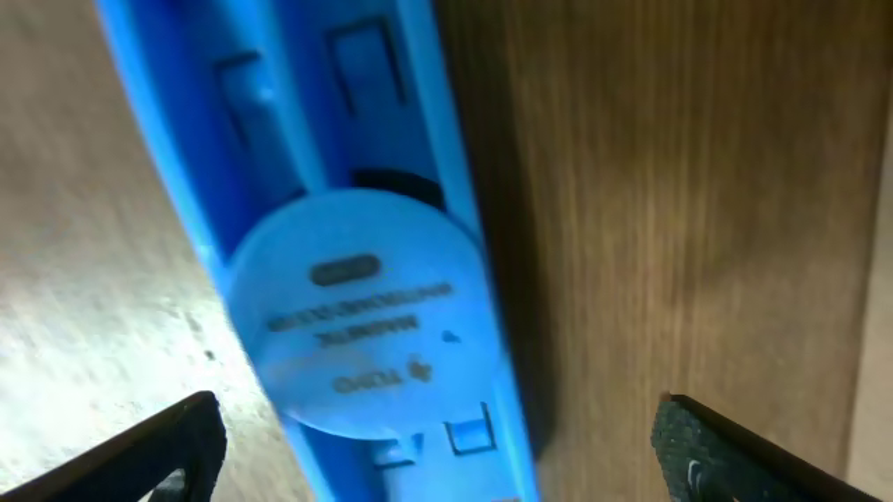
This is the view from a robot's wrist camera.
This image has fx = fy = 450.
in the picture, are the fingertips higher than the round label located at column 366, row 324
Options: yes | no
no

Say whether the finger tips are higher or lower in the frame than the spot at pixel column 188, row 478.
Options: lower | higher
higher

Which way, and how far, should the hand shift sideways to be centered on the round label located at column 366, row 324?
Left by 0.6 inches

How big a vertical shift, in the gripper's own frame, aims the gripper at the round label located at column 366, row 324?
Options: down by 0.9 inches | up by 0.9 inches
up by 0.9 inches

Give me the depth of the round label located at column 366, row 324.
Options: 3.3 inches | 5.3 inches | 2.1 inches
3.3 inches

